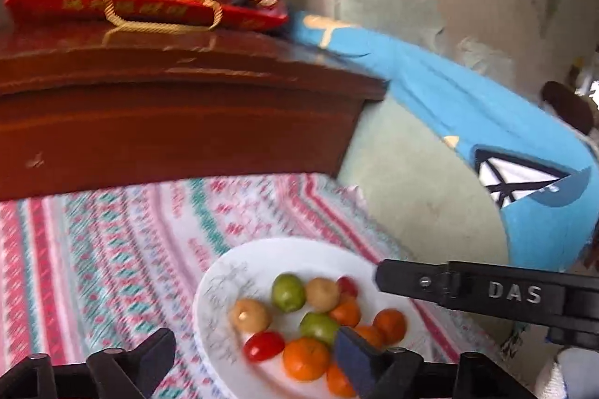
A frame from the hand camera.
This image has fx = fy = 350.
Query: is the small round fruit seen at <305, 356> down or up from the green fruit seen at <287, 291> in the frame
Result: down
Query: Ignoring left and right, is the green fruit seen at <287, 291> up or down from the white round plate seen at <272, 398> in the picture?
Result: up
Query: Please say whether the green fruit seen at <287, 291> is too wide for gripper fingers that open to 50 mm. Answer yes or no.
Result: no
